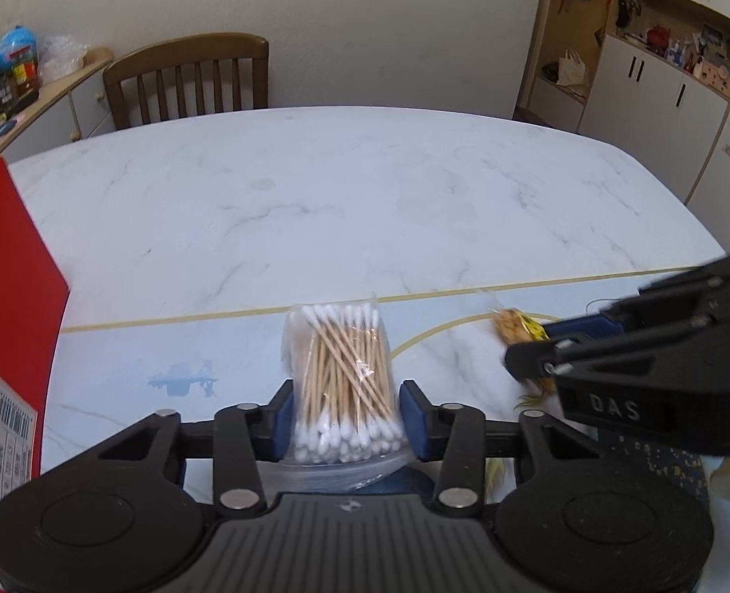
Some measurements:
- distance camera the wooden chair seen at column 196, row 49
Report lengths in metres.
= 0.727
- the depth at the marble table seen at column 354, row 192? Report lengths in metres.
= 0.285
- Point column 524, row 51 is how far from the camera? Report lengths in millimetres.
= 977
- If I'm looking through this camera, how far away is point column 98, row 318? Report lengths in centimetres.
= 18.6
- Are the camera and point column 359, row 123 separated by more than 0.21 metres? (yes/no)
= yes
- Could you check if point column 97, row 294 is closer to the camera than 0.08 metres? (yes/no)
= no
